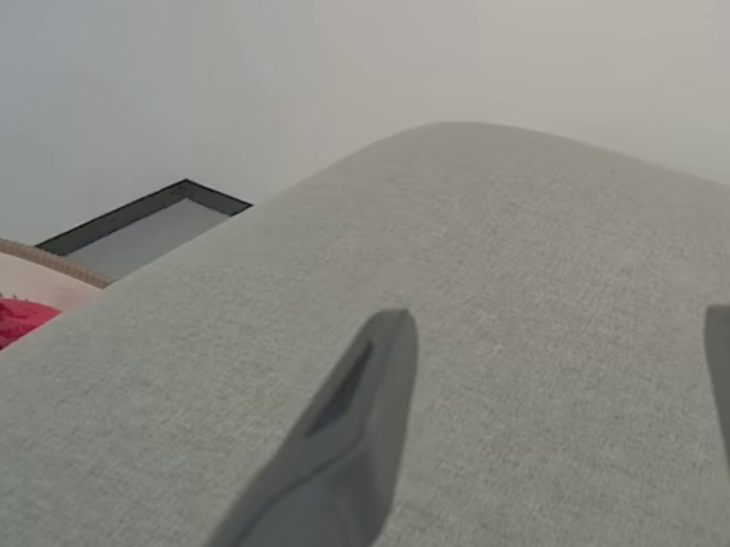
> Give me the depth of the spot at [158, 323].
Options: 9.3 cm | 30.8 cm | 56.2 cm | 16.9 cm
30.8 cm
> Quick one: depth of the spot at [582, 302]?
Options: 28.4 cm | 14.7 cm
28.4 cm
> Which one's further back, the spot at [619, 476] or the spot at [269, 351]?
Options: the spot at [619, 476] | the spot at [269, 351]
the spot at [269, 351]
